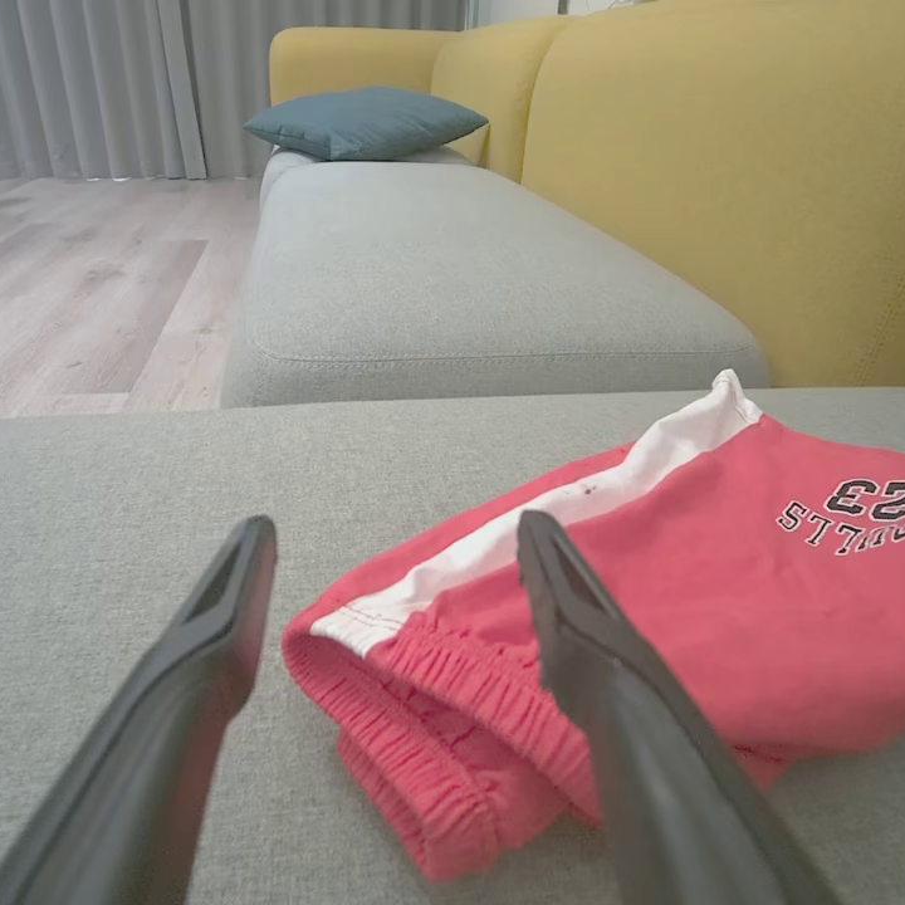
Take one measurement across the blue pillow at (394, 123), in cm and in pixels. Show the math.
Physical size ≈ 64.7 cm
Edge pixels: (246, 123), (485, 123)
Size in the image = 485 - 246 = 239 px
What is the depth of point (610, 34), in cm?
107.2
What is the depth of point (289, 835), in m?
0.17
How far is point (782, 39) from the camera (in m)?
0.66
